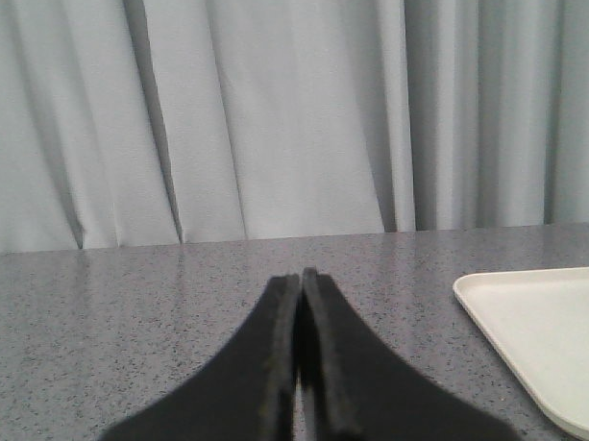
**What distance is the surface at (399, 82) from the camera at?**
About 0.596 m

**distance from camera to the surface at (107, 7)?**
About 0.567 m

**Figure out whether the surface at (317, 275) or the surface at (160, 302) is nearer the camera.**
The surface at (317, 275)

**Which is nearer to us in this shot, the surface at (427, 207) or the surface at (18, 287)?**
The surface at (18, 287)

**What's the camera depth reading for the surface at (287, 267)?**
About 0.531 m

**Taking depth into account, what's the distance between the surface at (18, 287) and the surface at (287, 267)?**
About 0.297 m

